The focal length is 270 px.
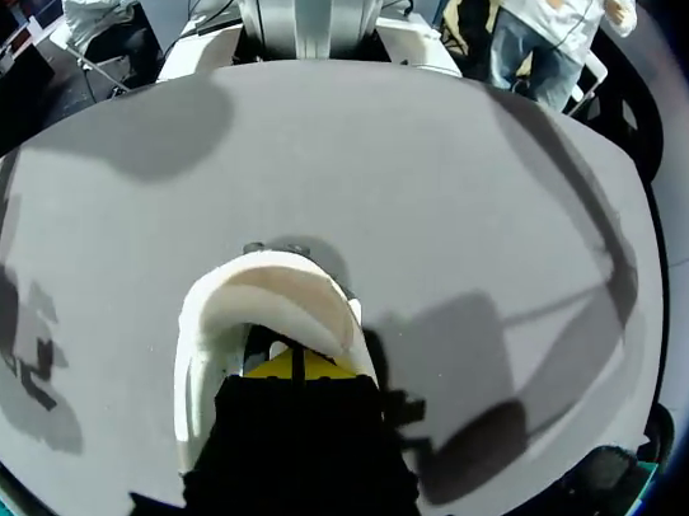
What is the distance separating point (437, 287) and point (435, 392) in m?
0.08

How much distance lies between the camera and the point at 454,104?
9.48 inches

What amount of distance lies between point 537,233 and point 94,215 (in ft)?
1.39

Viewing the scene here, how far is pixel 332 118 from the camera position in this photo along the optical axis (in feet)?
0.70

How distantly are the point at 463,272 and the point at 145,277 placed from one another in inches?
9.65

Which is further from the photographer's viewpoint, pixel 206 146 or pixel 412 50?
pixel 412 50

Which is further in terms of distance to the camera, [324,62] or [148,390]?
[324,62]

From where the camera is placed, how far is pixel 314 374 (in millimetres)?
103

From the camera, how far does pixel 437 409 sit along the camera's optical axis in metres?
0.17

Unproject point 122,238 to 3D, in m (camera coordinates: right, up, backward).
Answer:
(-0.182, 0.016, -0.167)

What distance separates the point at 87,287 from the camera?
0.15 meters

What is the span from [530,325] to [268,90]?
0.33 meters

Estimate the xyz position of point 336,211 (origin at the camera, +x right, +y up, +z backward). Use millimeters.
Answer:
(-6, 34, -194)

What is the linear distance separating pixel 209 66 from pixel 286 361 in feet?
2.34

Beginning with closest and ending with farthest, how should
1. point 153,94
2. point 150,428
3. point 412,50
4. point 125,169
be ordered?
point 150,428
point 125,169
point 153,94
point 412,50

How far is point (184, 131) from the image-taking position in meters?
0.20

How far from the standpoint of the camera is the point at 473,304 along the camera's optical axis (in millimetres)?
191

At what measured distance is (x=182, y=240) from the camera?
0.571ft

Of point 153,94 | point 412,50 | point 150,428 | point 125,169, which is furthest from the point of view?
point 412,50

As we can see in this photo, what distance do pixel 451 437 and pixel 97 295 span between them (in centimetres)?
31.2

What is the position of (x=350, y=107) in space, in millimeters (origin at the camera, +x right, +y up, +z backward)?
(9, 138, -220)

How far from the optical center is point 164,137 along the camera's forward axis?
0.630 feet

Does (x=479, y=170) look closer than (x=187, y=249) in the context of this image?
No
